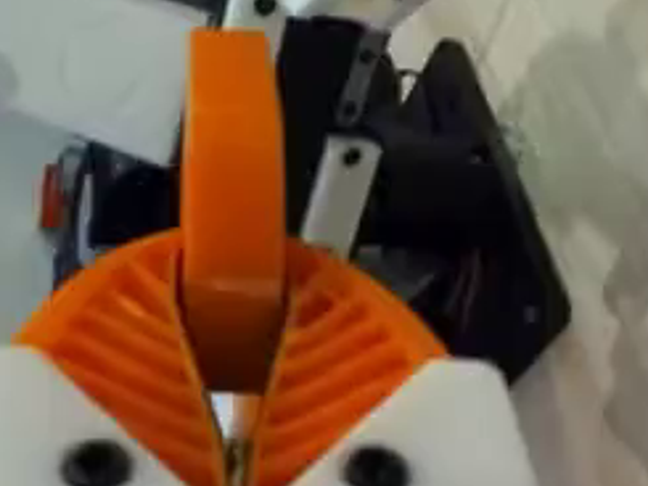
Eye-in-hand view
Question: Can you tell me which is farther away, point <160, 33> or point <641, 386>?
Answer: point <641, 386>

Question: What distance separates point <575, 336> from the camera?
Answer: roughly 446mm

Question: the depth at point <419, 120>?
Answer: roughly 577mm

